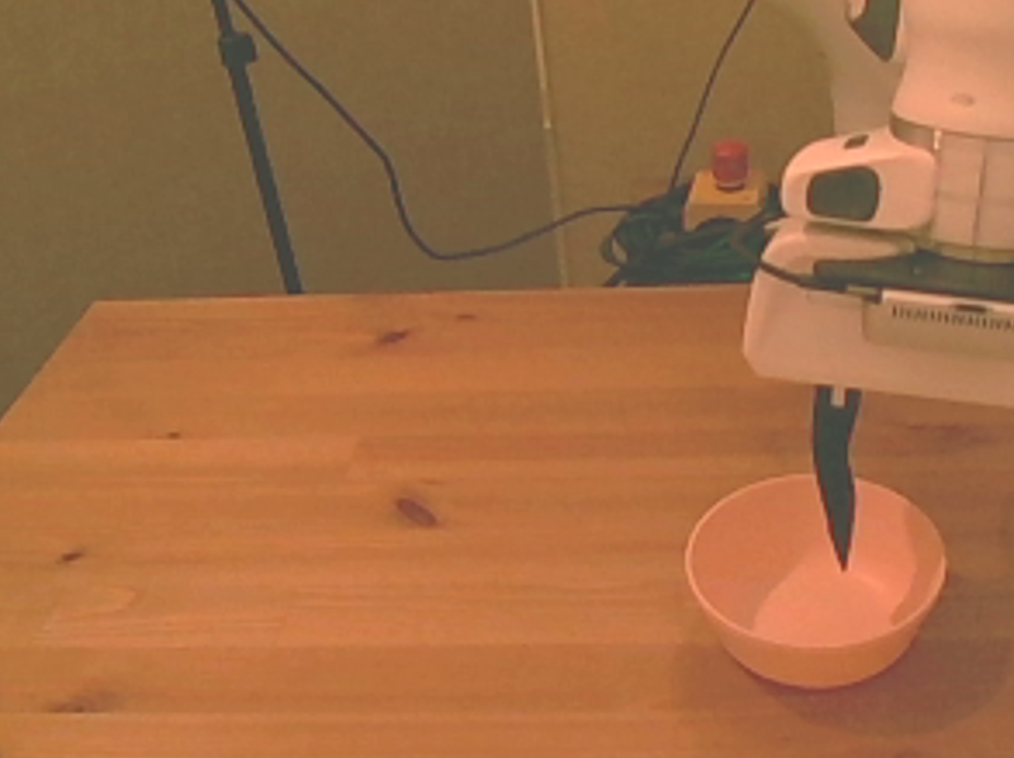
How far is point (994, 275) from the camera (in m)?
0.579
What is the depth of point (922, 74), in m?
0.559
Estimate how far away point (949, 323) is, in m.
0.603
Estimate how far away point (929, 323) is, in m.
0.605
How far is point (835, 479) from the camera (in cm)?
65.0
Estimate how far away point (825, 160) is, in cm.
59.6
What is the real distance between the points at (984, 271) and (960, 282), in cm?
2.1
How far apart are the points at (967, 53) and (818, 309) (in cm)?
13.2
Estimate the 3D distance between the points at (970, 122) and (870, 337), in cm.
11.1
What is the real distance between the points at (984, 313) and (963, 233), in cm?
5.2
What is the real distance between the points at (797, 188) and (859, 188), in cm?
2.7
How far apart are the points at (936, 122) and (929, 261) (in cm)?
6.2
